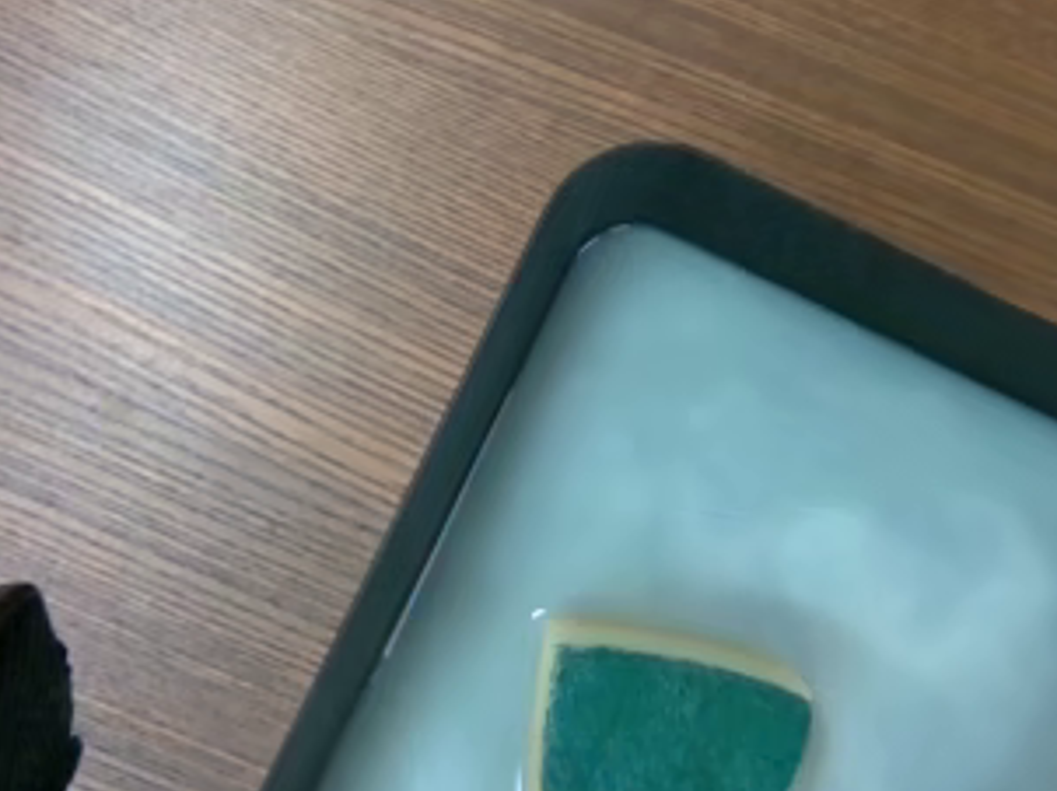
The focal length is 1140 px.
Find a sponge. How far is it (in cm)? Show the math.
Position in the image: (670, 715)
Edge pixels: (533, 741), (793, 777)
Span in pixels = √((793 − 533)² + (777 − 741)²) = 262 px
Actual span ≈ 5.2 cm
Distance from the camera = focal length × actual span ÷ span in pixels = 1140 × 5.2 ÷ 262 = 22.6 cm
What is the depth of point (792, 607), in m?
0.260
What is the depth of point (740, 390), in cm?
27.0
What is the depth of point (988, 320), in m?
0.249
